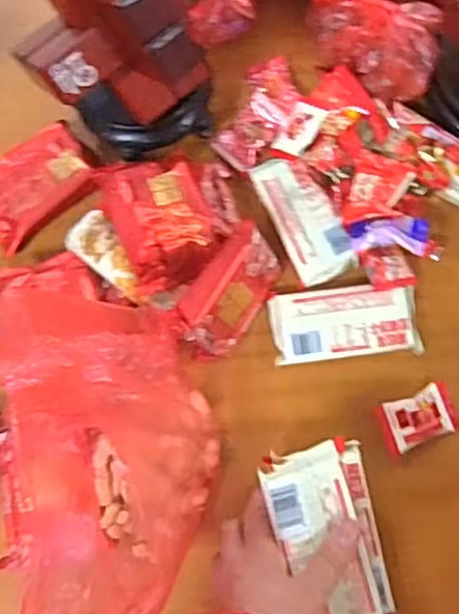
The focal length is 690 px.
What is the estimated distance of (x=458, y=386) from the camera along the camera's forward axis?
644mm

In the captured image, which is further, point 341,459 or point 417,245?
point 417,245

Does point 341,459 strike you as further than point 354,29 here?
No

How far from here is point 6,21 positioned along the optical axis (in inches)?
36.25

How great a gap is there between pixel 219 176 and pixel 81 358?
0.809 ft

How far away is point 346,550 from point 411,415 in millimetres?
146

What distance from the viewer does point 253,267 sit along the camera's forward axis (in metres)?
0.63

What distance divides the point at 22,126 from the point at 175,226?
0.25 m

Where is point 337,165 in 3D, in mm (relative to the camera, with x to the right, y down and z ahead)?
(108, -142, 676)

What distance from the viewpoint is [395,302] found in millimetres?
647

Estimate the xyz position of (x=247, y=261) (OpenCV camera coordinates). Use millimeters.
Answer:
(17, -41, 621)

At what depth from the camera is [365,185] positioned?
2.118ft

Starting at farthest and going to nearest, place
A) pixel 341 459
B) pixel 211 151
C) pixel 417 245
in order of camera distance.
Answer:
pixel 211 151 → pixel 417 245 → pixel 341 459

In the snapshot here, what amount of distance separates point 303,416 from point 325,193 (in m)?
0.21

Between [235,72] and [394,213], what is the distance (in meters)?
0.28

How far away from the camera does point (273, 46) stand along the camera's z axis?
2.511 feet

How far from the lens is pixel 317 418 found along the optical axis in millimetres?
646

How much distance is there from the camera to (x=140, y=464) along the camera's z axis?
1.972 feet

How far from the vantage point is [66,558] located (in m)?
0.54

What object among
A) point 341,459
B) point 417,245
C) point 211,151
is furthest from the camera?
point 211,151

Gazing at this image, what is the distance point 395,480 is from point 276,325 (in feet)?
0.58

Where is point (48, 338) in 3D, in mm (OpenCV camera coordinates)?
(-124, 20, 504)
